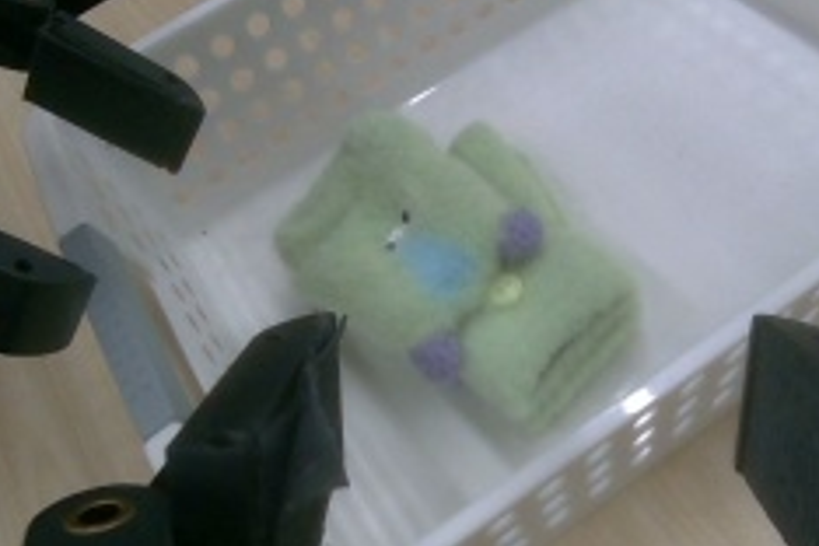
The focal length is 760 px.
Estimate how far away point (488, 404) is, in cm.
25.9
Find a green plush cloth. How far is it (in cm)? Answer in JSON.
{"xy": [428, 239], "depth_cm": 23.5}
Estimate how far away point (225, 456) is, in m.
0.07
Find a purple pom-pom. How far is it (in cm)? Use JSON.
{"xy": [519, 236], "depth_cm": 23.2}
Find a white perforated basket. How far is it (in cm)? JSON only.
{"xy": [785, 89], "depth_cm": 30.0}
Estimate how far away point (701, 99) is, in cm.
30.6
